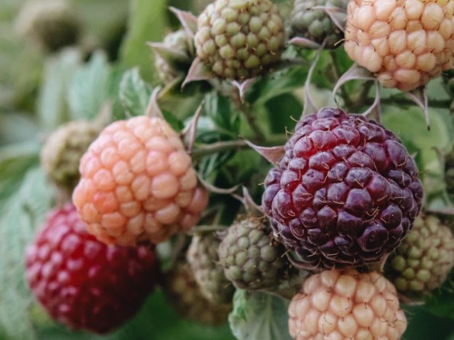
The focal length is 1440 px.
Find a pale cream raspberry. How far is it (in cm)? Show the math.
Location: (138, 184)
Endpoints: (132, 118), (143, 241)
Size in the image = sqrt((143 - 132)^2 + (241 - 118)^2) = 123 px
Real size: about 1.5 cm
Depth = focal length * real size / size in the image = 1440 * 1.5 / 123 = 17.6 cm
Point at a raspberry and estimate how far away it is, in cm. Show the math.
Location: (342, 191)
Endpoints: (311, 264), (372, 121)
Size in the image = sqrt((372 - 311)^2 + (264 - 121)^2) = 155 px
Real size: about 1.8 cm
Depth = focal length * real size / size in the image = 1440 * 1.8 / 155 = 16.7 cm
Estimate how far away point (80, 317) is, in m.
0.193
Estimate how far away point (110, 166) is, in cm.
17.3
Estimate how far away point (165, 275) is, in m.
0.198
